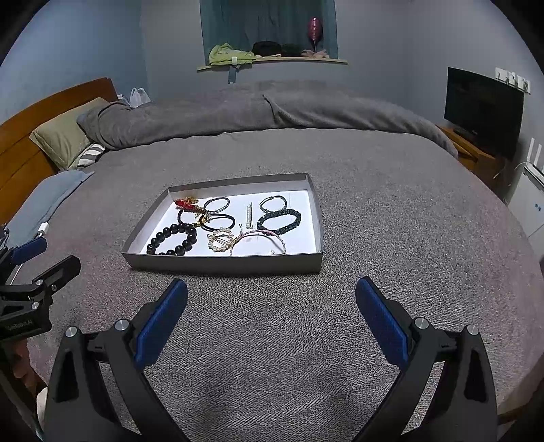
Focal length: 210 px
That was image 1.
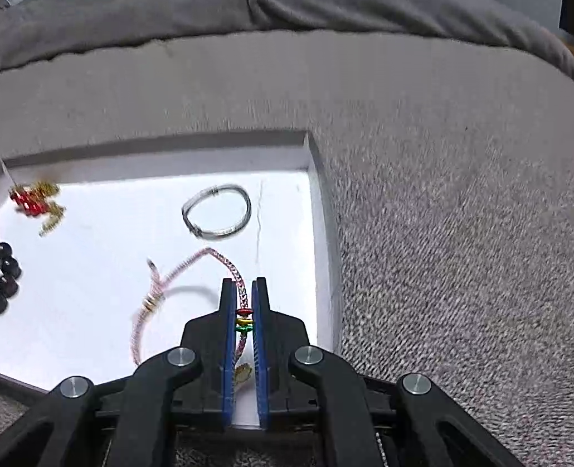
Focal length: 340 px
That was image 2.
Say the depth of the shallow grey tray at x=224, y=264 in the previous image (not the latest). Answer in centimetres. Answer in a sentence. The shallow grey tray at x=224, y=264 in the previous image (not the latest) appears at a camera distance of 24.5 centimeters.
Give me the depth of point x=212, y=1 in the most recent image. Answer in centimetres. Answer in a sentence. Point x=212, y=1 in the most recent image is at a depth of 53.4 centimeters.
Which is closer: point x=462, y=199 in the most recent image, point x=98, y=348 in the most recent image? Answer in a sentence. For point x=462, y=199 in the most recent image versus point x=98, y=348 in the most recent image, closer to the camera is point x=98, y=348 in the most recent image.
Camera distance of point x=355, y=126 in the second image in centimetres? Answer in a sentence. The distance from the camera to point x=355, y=126 in the second image is 30.4 centimeters.
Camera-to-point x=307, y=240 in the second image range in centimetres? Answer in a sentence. The range from the camera to point x=307, y=240 in the second image is 20.6 centimeters.
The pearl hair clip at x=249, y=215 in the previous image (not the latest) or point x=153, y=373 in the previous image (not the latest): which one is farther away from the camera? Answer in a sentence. In terms of distance to the camera, between the pearl hair clip at x=249, y=215 in the previous image (not the latest) and point x=153, y=373 in the previous image (not the latest) the larger belongs to the pearl hair clip at x=249, y=215 in the previous image (not the latest).
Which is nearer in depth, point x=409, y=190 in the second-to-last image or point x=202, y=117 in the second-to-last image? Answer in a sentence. Between point x=409, y=190 in the second-to-last image and point x=202, y=117 in the second-to-last image, the one that comes first in depth is point x=409, y=190 in the second-to-last image.
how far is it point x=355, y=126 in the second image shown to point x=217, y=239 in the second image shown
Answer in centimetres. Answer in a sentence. Point x=217, y=239 in the second image shown lies at a distance from point x=355, y=126 in the second image shown of about 17.6 centimeters.
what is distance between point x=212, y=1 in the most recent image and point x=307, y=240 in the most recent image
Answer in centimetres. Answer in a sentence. Going straight from point x=212, y=1 in the most recent image to point x=307, y=240 in the most recent image covers 57.0 centimeters.
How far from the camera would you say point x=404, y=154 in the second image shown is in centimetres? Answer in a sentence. The z-distance from the camera to point x=404, y=154 in the second image shown is 27.0 centimeters.
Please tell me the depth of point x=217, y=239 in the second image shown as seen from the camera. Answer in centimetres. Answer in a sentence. Along the camera's viewing axis, point x=217, y=239 in the second image shown is 20.8 centimeters out.
